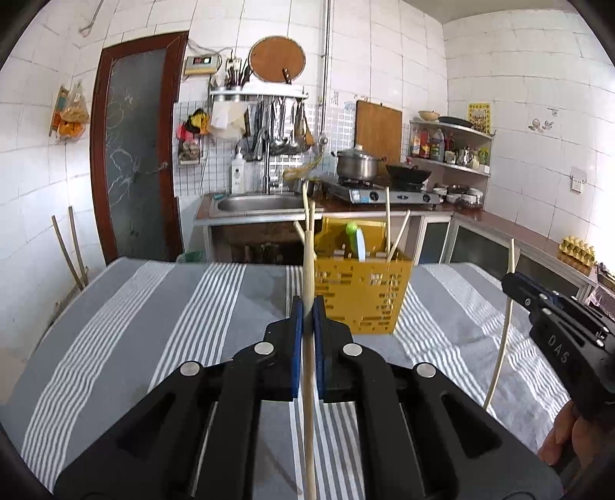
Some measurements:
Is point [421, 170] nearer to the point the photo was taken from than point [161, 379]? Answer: No.
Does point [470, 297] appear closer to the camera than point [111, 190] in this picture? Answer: Yes.
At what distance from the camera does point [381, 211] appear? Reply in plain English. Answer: Point [381, 211] appears at a camera distance of 44.8 in.
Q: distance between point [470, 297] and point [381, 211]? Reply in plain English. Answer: The distance separating point [470, 297] and point [381, 211] is roughly 30.0 in.
